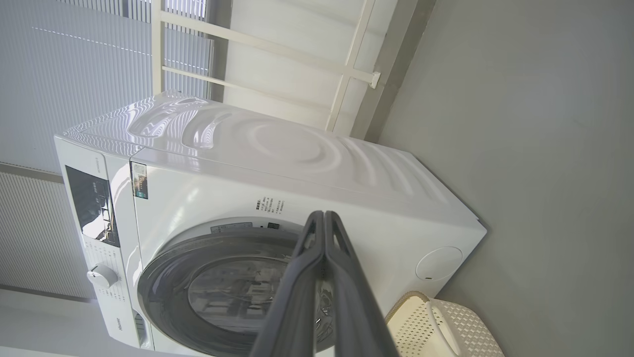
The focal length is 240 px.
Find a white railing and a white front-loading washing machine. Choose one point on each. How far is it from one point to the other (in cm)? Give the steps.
White railing: at (168, 18), depth ≈ 73.3 cm
White front-loading washing machine: at (201, 177), depth ≈ 36.0 cm
Offset across the image ≈ 56.8 cm
Depth offset = 73.3 − 36.0 = 37.3 cm
Distance = √(offset across the image² + depth offset²) = √(56.8² + 37.3²) = 68.0 cm
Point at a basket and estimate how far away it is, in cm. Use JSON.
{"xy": [419, 327], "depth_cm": 54.6}
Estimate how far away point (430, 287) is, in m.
0.518
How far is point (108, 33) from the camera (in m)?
0.835
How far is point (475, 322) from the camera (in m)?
0.407
